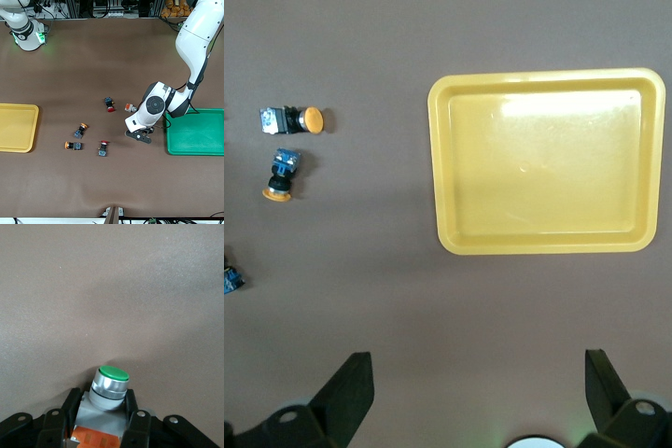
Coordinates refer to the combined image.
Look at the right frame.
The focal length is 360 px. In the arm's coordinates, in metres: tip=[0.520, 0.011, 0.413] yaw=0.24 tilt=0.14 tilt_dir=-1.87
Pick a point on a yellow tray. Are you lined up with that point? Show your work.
Yellow tray: at (440, 159)
Where the gripper would land: (512, 201)
Gap right in the image: about -0.105 m
Gap up in the image: about 0.068 m
Image right, in the arm's axes = (cos(yaw), sin(yaw)) = (cos(0.24), sin(0.24)) = (0.971, 0.238)
Image up, in the arm's axes = (-sin(yaw), cos(yaw)) = (-0.238, 0.971)
Move = gap right * image right + gap up * image up = -0.105 * (0.971, 0.238) + 0.068 * (-0.238, 0.971) = (-0.118, 0.041) m
New position = tip + move = (0.520, 0.011) + (-0.118, 0.041) = (0.402, 0.052) m
Length of the move = sqrt((-0.118)^2 + 0.041^2) = 0.125 m
Lined up (within 0.02 m)? 0.125 >= 0.02, so no
